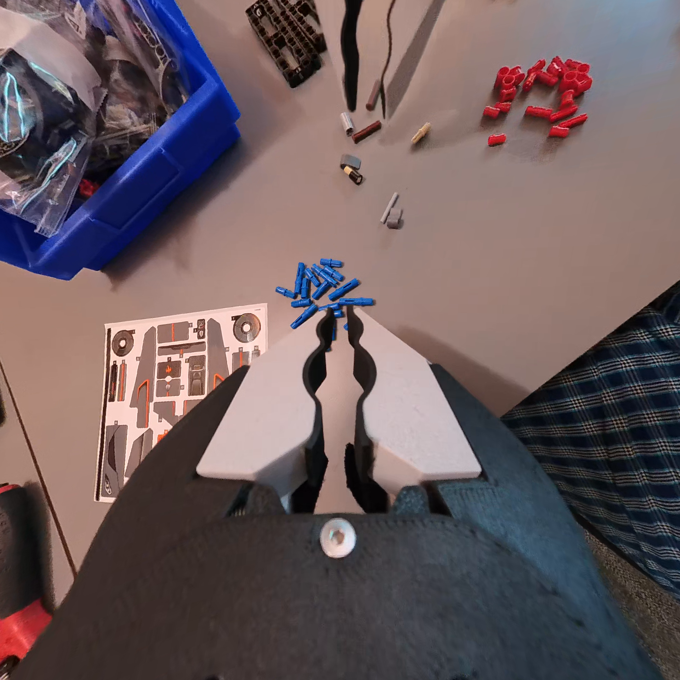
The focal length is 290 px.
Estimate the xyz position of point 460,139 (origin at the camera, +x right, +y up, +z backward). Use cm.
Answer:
(8.6, 14.4, -20.5)

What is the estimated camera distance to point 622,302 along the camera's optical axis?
0.165 metres

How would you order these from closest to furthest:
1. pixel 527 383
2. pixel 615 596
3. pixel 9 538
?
pixel 527 383, pixel 9 538, pixel 615 596

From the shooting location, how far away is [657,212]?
167 mm

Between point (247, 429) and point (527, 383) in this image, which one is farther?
point (527, 383)

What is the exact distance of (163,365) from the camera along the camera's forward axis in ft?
0.789

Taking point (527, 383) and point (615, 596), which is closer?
point (527, 383)

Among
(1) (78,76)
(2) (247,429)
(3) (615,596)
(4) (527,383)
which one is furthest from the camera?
(3) (615,596)

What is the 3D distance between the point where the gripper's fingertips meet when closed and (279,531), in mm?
113

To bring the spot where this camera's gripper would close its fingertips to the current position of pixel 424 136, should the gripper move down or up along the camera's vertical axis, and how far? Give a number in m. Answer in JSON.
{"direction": "up", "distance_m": 0.136}

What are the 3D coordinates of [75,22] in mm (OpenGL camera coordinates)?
(-202, 242, -217)

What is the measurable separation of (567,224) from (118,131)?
34.8 cm

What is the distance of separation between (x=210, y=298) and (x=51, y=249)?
120 mm

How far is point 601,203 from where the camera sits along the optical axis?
176 mm

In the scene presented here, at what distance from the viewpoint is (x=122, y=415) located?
243mm

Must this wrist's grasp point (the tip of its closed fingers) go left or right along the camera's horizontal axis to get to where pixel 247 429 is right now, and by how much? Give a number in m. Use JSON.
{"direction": "left", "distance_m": 0.024}

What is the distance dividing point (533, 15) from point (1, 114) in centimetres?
35.6

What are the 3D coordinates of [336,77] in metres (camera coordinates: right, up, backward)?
(-0.003, 0.222, -0.241)

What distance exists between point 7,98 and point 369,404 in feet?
0.926

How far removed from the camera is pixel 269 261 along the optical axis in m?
0.230

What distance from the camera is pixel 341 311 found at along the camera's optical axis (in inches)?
8.04

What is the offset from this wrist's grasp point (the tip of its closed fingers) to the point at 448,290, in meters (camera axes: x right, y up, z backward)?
(0.072, 0.018, -0.039)

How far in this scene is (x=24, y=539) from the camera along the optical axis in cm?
23.5

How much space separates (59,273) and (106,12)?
19.4 cm

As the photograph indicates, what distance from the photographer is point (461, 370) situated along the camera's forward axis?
181mm

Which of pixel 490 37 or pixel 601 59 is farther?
pixel 490 37

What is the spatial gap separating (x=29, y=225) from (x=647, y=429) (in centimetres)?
52.1
